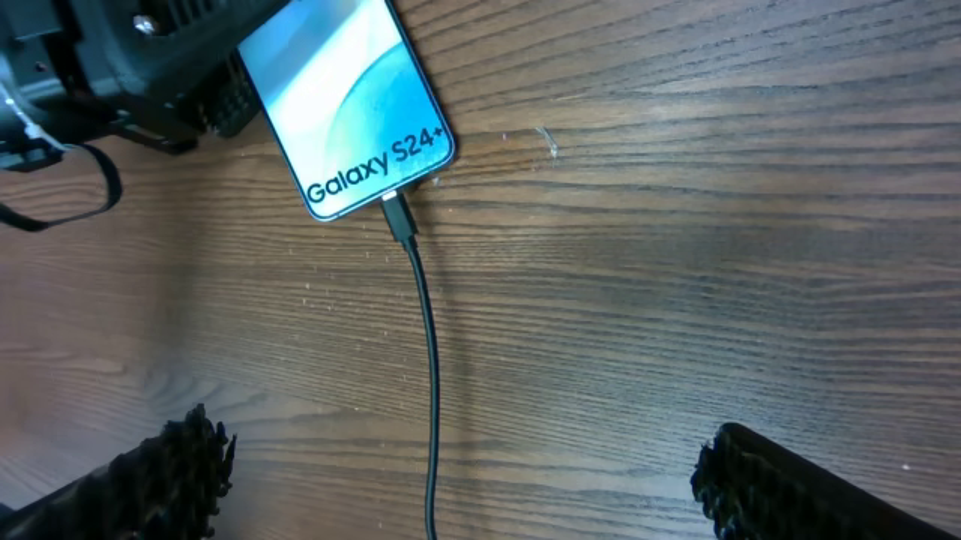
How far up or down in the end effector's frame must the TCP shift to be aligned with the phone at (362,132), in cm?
You'd move 3.3cm up.
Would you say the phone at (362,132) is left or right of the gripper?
Left, no doubt.
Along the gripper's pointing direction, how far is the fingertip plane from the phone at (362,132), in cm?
Roughly 17.0cm.
